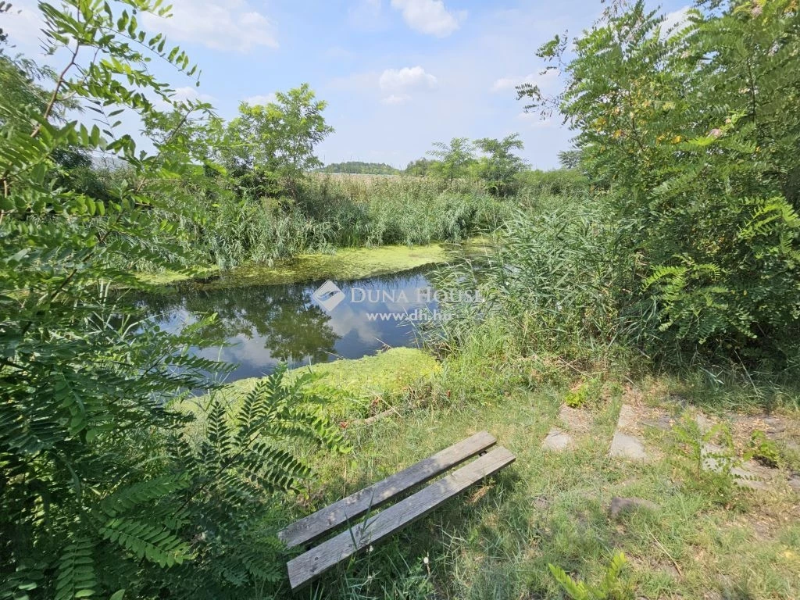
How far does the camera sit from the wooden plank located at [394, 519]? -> Roughly 5.9 ft.
